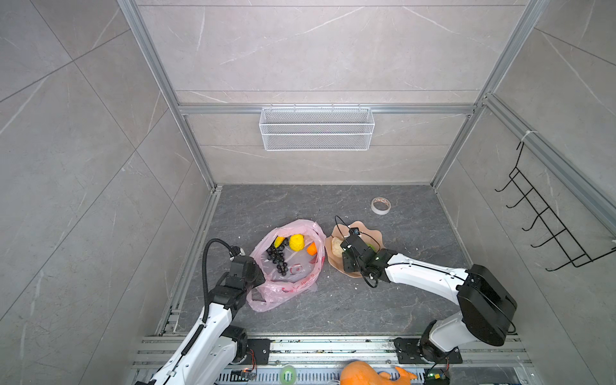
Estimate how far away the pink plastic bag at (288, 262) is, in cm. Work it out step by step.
Endpoints: (284, 303), (291, 222)
Physical span: about 29.9 cm
Span in the image = sqrt((291 - 284)^2 + (303 - 222)^2) = 81 px
Focal length: about 230 px
Depth = focal length * physical span / span in the image = 230 * 29.9 / 81 = 84.9 cm
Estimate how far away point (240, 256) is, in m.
0.675
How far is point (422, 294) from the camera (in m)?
0.877
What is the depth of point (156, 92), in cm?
84.7
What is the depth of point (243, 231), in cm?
104.8
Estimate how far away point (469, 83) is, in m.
0.869
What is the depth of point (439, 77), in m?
0.854
